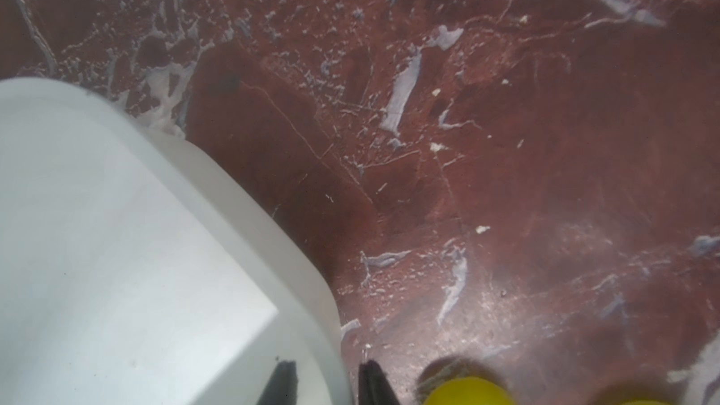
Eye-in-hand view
Aligning the fingers with the yellow roll @ <469, 400>, as seen in the wrist camera, takes a vertical move of 0.043 meters down.
To center on the white storage tub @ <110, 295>, the arm must translate left.
Looking down the gripper's axis, the fingertips are behind the yellow roll @ <469, 400> by 0.021 meters.
